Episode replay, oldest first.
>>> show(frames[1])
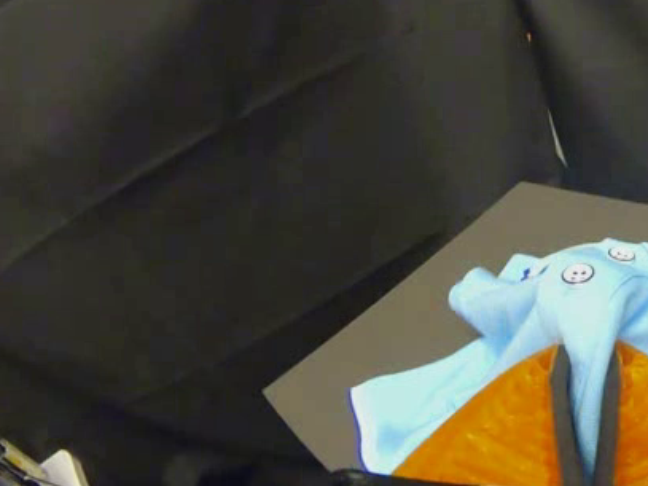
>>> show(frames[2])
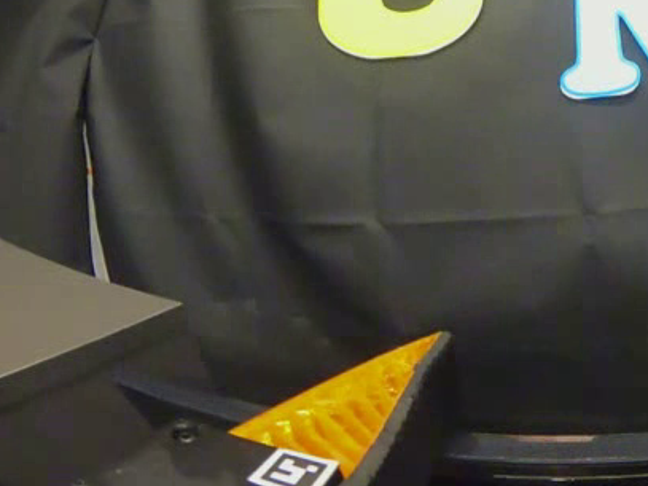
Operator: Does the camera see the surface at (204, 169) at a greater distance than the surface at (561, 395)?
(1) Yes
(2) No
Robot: 1
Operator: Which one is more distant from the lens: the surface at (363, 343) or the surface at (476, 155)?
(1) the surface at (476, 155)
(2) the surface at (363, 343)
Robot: 2
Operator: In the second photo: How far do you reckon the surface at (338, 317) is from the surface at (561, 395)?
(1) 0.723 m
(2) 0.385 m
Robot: 2
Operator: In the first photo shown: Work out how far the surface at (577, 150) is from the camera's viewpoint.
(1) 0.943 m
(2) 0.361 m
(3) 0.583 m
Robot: 1
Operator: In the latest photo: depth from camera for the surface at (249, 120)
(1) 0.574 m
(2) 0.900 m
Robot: 2
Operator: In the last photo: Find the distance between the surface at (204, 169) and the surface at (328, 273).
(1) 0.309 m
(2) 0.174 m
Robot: 1
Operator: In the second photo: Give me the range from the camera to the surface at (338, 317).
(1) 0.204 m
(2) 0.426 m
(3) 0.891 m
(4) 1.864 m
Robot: 3
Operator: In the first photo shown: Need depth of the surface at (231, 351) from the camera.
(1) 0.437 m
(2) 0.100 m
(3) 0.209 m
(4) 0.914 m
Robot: 4
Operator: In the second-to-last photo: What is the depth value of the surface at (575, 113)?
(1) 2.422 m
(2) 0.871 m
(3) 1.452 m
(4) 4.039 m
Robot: 2
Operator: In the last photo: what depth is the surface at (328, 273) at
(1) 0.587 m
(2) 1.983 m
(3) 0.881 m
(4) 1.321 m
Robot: 3
